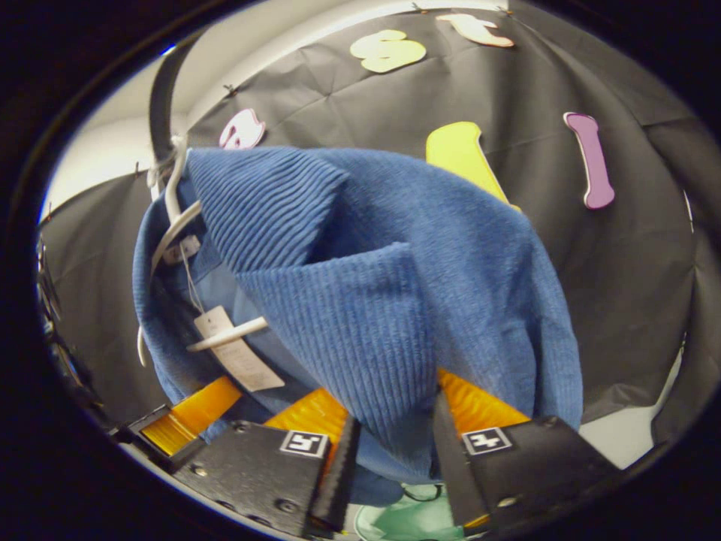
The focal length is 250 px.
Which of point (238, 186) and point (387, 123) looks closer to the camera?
point (238, 186)

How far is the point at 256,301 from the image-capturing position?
0.317 ft

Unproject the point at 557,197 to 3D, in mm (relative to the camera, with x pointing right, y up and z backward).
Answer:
(424, 191, -374)

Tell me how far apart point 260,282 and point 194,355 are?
13.9 centimetres

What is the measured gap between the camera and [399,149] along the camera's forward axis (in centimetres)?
46.6

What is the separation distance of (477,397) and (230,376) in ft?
0.617

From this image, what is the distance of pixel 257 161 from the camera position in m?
0.096

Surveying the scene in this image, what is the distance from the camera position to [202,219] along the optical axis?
132 millimetres

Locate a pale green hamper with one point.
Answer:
(413, 518)

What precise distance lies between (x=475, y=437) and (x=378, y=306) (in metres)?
0.067

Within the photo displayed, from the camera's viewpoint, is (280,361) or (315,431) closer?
(315,431)

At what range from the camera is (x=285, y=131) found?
54.9 cm

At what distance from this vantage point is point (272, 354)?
15.2 centimetres

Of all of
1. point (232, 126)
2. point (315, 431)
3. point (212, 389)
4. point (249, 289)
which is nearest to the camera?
point (315, 431)

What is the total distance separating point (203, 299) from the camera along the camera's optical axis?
5.97 inches

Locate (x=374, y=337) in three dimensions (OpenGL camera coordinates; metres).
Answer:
(0.005, -0.030, -0.091)

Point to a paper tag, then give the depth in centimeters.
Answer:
(236, 353), 15.4 centimeters

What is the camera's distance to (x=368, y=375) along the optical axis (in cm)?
9.1

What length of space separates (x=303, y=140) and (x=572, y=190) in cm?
67.5
